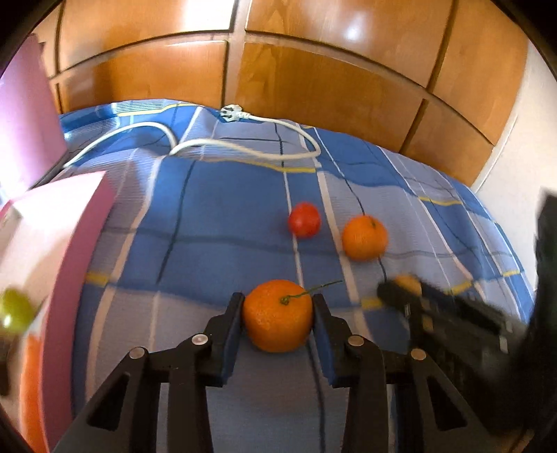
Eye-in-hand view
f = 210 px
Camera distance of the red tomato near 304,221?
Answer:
The range from the camera to the red tomato near 304,221 is 16.2 cm.
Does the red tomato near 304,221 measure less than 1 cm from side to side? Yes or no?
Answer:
No
